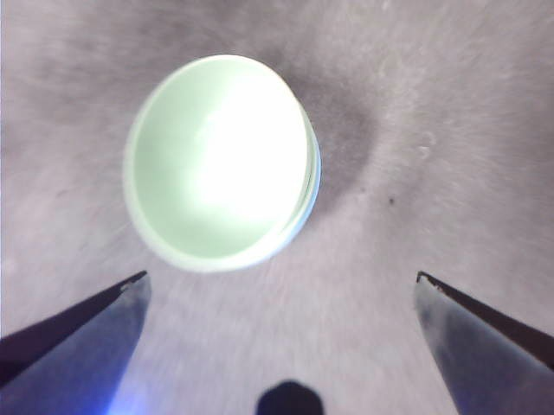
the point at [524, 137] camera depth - 290 millimetres
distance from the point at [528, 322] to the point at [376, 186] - 143 millimetres
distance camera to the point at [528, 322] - 275 millimetres
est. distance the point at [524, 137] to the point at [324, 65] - 165 millimetres
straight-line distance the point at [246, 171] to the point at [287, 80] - 86 millimetres
